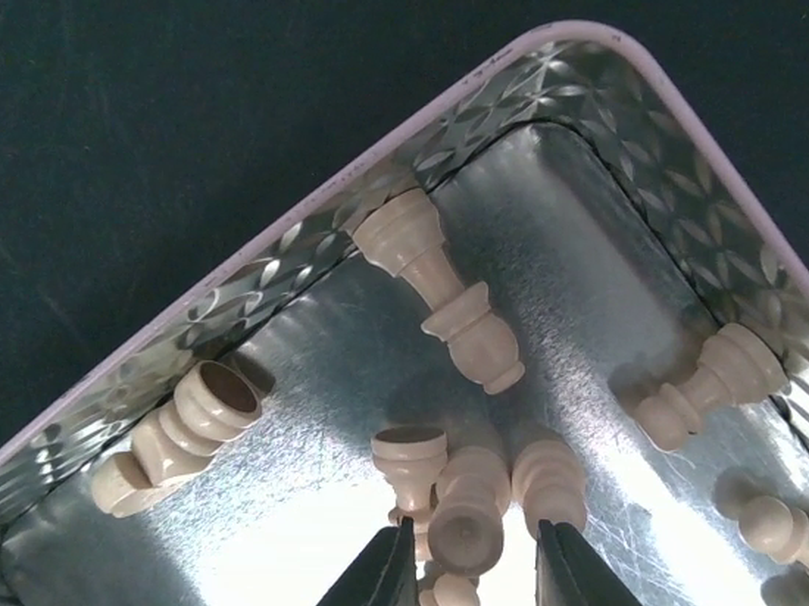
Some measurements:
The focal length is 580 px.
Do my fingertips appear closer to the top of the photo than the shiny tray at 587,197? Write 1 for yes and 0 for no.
0

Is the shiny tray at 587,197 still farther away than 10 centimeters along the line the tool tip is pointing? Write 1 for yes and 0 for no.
0

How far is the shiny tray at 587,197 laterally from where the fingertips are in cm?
right by 2.3 centimeters

